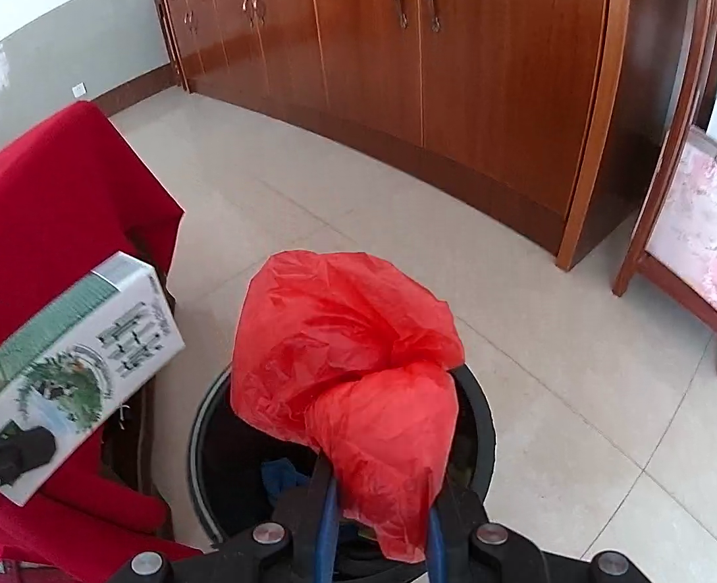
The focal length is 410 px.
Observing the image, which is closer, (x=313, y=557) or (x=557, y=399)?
(x=313, y=557)

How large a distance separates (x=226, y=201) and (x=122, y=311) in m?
0.952

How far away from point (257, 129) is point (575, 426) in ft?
4.618

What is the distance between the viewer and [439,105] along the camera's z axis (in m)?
0.798

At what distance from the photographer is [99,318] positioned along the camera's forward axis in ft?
0.508

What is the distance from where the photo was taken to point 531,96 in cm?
60.6

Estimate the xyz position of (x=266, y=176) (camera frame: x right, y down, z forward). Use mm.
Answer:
(-263, -335, 1118)

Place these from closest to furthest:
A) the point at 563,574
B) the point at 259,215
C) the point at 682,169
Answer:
the point at 563,574 < the point at 682,169 < the point at 259,215

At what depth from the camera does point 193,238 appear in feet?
3.100

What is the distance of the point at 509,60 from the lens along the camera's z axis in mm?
598

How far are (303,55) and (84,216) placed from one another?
905 mm

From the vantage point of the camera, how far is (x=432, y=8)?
648mm

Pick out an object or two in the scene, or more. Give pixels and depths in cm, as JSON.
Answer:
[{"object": "bin", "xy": [477, 417], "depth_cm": 29.0}, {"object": "crumpled red plastic bag", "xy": [352, 371], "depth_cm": 10.7}, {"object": "long wooden sideboard", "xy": [438, 42], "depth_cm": 69.4}]

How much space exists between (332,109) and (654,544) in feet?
4.159

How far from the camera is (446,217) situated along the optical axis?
0.886 meters

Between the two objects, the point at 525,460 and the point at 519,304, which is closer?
the point at 525,460

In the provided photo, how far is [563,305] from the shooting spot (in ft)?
2.217

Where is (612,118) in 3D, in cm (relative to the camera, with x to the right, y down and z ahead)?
(39.1, -29.1, 50.7)
